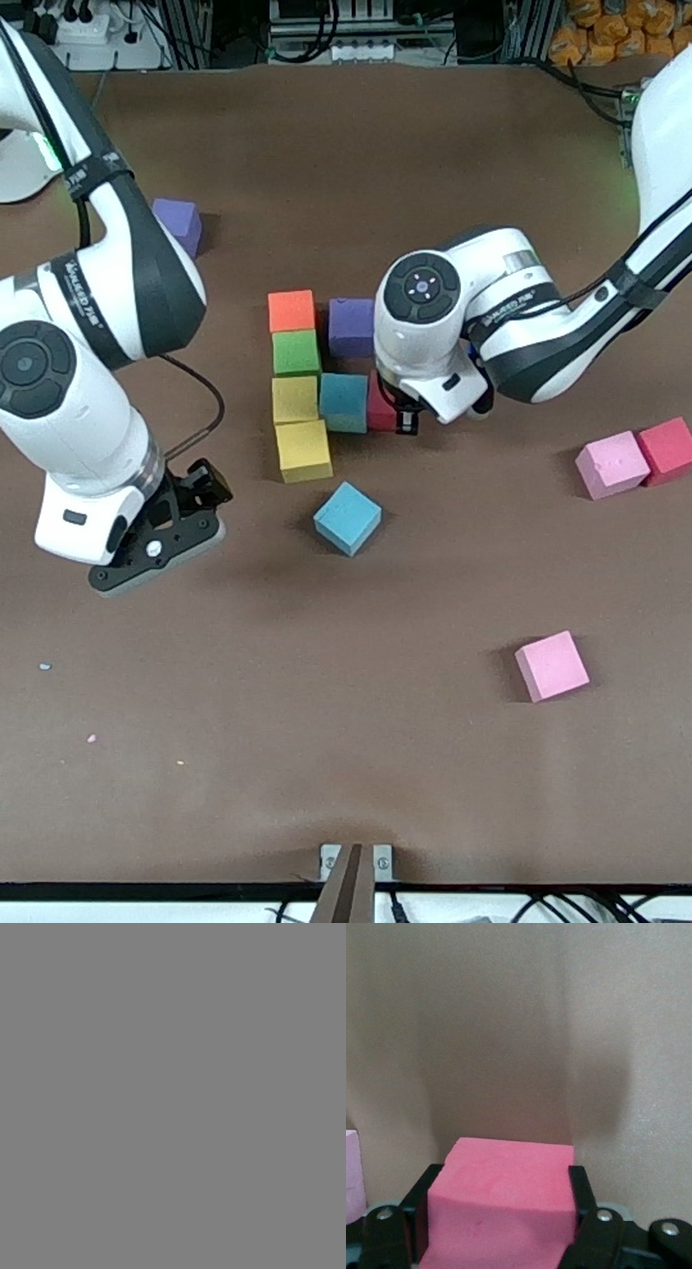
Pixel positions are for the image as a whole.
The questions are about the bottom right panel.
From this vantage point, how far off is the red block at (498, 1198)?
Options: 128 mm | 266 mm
128 mm
